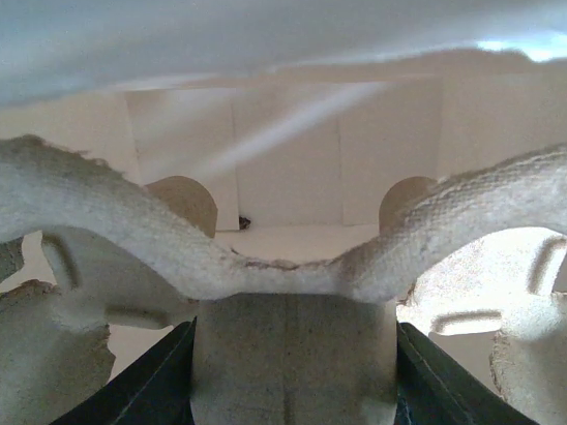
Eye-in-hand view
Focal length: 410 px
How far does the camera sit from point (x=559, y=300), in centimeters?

Roughly 11.0cm.

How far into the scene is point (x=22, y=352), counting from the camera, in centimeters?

It's about 10.5cm away.

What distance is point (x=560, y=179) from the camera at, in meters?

About 0.069m.

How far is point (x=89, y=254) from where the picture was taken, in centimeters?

I'd estimate 10.1cm.

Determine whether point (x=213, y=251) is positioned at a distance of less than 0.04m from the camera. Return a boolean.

False

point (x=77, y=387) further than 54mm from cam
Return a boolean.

True

